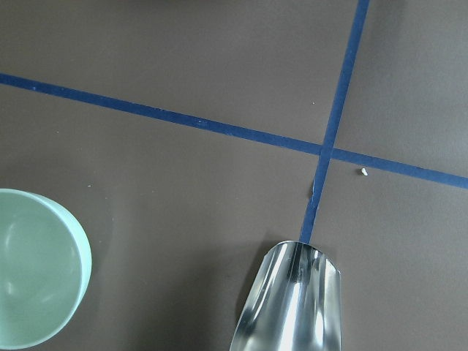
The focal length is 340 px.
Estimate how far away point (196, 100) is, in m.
0.32
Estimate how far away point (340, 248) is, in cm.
32.0
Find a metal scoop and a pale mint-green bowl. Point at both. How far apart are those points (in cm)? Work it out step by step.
Metal scoop: at (291, 312), depth: about 29.7 cm
Pale mint-green bowl: at (44, 245), depth: about 32.5 cm
Offset across the image: about 23.8 cm
Depth offset = 32.5 - 29.7 = 2.8 cm
Straight-line distance = sqrt(offset across the image^2 + depth offset^2) = sqrt(23.8^2 + 2.8^2) = 24.0 cm
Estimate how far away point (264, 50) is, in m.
0.32
